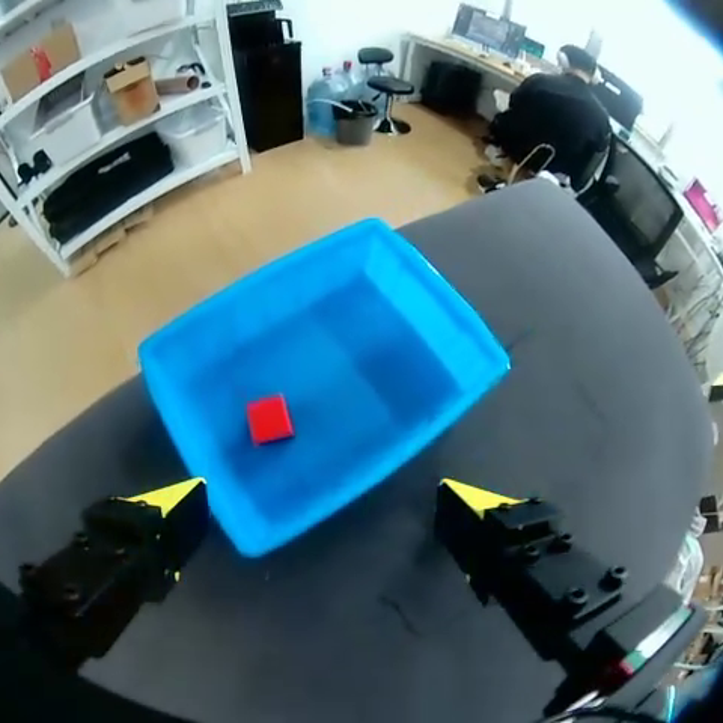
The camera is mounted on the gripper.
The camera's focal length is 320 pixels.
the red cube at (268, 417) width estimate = 31 millimeters
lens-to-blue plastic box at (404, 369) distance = 273 millimeters
